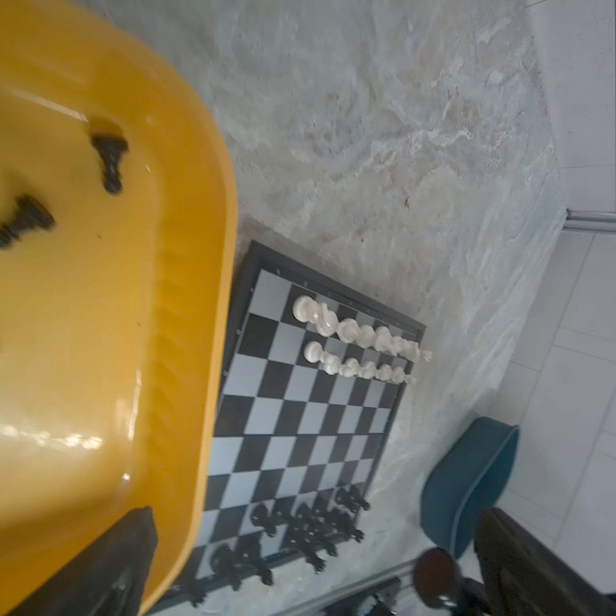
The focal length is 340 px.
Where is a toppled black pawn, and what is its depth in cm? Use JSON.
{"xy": [32, 216], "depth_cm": 15.2}
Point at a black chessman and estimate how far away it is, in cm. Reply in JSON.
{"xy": [251, 546], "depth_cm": 28.3}
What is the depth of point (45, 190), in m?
0.158
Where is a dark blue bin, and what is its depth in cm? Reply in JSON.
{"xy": [467, 480], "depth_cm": 54.3}
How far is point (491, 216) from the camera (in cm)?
48.5
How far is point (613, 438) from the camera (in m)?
0.637
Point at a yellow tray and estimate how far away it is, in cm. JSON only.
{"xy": [29, 362], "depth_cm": 17.0}
